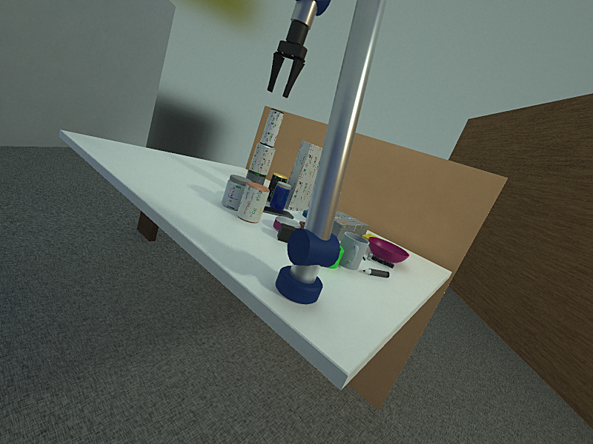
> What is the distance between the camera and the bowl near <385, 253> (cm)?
93.4
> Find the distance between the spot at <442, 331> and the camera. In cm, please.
247.8
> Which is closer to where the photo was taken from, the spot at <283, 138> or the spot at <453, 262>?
spot at <453, 262>
